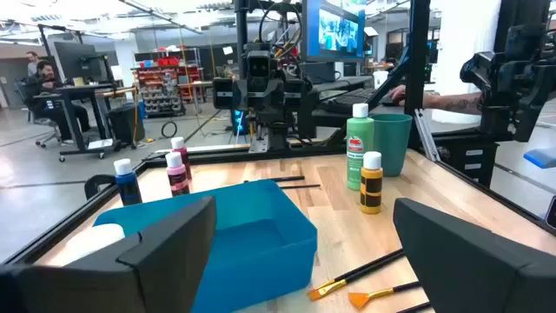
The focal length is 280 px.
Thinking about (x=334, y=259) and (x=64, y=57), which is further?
(x=64, y=57)

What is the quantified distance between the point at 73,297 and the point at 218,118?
3846 millimetres

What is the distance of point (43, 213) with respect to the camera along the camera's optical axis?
2.022 meters

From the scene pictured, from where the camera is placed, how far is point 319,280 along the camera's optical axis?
33.9 cm

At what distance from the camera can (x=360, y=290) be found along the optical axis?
0.322m

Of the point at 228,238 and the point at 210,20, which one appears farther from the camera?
the point at 210,20

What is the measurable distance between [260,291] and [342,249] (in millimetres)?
138

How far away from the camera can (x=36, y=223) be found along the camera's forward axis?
191.5 cm

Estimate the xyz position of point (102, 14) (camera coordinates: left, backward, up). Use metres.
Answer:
(2.531, -3.942, 2.050)

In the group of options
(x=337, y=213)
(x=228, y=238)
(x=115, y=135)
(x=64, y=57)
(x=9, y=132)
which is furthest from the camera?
(x=9, y=132)

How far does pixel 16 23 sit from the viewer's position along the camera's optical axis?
3.871 metres

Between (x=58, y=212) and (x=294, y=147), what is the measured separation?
84.03 inches

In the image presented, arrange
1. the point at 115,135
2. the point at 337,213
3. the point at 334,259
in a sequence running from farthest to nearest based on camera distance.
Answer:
the point at 115,135 → the point at 337,213 → the point at 334,259

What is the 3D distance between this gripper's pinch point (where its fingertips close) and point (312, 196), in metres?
0.418

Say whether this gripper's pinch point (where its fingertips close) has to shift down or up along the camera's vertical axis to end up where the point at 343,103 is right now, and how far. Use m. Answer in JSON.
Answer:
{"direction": "up", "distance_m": 0.183}

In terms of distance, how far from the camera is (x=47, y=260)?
403 mm

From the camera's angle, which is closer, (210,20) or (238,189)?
(238,189)

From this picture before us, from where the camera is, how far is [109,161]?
2.808 meters

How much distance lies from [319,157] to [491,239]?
0.610 m

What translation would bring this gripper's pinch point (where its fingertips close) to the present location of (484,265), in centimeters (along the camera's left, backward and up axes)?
(-3.8, 4.4, -0.6)

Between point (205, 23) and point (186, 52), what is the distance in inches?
21.10

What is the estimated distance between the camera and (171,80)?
3.854 meters

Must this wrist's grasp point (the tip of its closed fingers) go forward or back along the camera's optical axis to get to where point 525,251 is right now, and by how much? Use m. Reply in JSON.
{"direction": "back", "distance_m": 0.045}

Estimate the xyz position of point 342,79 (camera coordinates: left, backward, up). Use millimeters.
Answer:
(-246, -1113, 315)

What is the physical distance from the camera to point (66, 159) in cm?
291.0

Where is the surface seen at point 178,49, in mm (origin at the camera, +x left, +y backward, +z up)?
(1497, -4103, 1611)

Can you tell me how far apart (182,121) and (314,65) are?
3168mm
